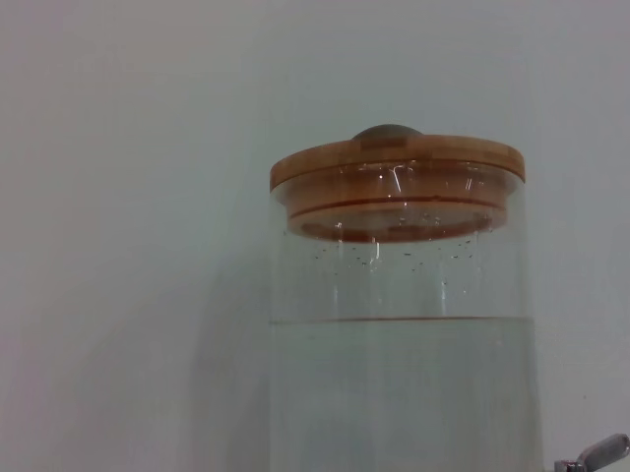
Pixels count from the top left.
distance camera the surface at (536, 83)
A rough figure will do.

544mm

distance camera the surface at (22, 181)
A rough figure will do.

426mm

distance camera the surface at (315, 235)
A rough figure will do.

341mm

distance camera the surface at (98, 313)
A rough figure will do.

426mm

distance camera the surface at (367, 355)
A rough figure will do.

322mm

